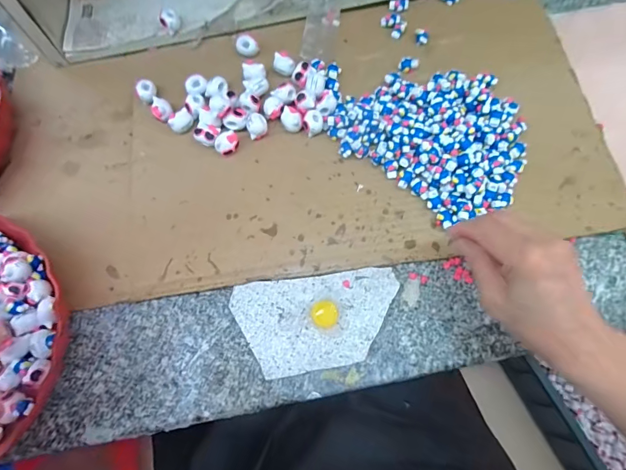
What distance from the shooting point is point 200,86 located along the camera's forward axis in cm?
42.2

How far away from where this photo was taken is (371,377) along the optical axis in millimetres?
342

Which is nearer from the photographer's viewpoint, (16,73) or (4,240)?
(4,240)

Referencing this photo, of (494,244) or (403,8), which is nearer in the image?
(494,244)

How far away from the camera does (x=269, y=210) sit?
38.8cm

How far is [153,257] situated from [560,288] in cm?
35.2

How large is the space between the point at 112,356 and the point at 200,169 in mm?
210

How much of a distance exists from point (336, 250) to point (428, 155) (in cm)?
13.3

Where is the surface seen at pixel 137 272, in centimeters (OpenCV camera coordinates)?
(-17.6, 3.7, 37.2)

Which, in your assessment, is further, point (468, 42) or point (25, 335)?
point (468, 42)

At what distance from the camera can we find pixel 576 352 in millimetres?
251

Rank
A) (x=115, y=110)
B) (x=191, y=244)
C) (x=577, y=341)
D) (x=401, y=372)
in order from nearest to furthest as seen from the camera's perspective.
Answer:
(x=577, y=341) → (x=401, y=372) → (x=191, y=244) → (x=115, y=110)

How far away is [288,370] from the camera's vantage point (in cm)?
33.9

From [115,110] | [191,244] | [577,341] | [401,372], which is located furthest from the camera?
[115,110]

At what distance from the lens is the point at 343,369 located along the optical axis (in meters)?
0.343

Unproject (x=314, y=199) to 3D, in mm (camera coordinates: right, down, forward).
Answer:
(2, -37, 388)

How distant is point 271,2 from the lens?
0.460 metres

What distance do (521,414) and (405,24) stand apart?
988 millimetres

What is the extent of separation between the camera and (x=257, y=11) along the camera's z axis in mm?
453

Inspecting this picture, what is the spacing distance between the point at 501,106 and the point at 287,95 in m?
0.231

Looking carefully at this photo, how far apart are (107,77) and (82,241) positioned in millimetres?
202

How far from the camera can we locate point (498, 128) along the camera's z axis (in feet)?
1.291

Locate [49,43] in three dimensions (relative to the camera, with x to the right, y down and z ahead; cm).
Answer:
(-30.3, -22.0, 42.6)
